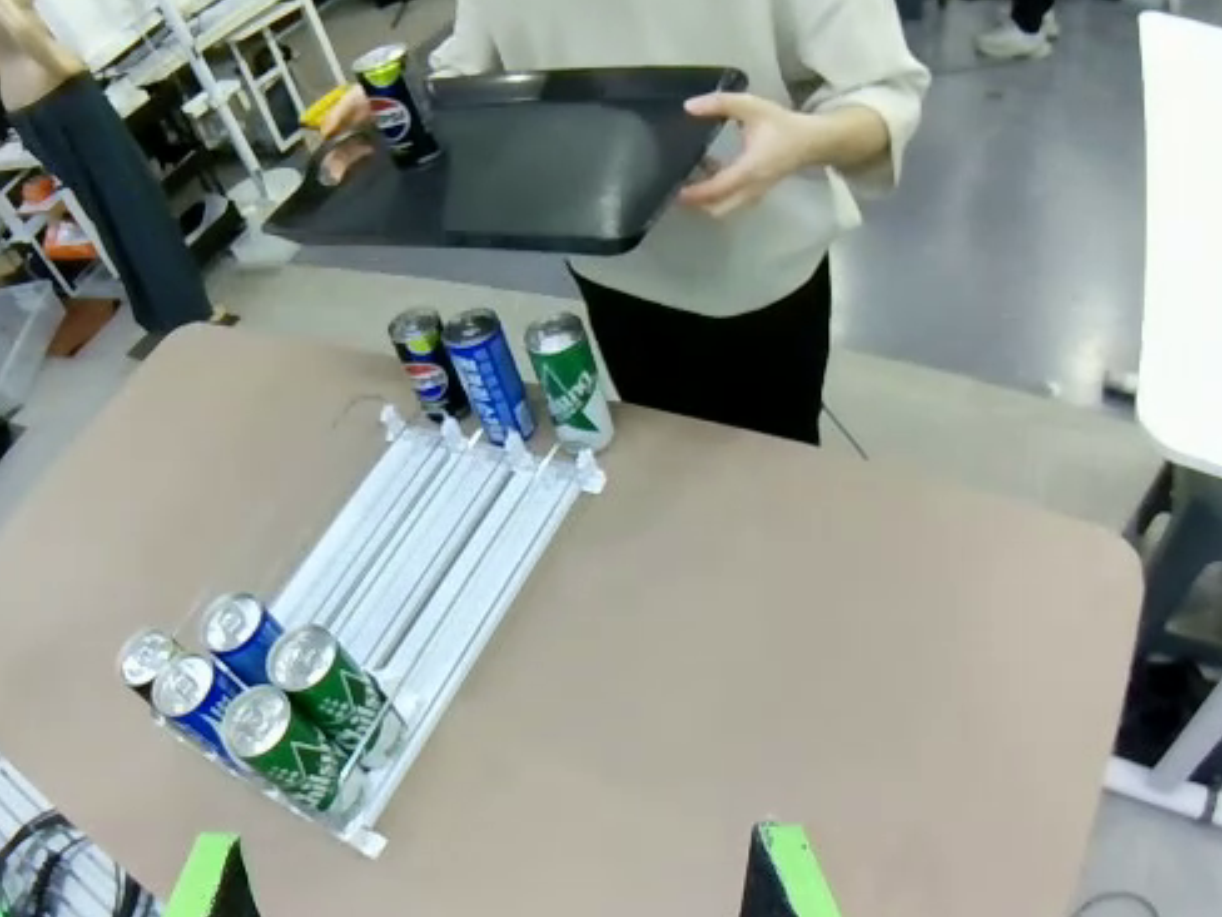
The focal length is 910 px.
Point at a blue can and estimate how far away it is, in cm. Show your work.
Position in the image: (239, 630)
Opposite edges: (220, 662), (268, 614)
Size in the image = √((268 − 220)² + (662 − 614)²) = 68 px
Actual size ≈ 4.8 cm
Depth = focal length × actual size ÷ size in the image = 910 × 4.8 ÷ 68 = 64.2 cm
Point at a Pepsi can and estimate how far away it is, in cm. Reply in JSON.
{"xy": [416, 329], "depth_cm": 80.8}
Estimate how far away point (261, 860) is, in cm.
66.6
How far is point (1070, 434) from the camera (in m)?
1.74
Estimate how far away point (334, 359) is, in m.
1.01
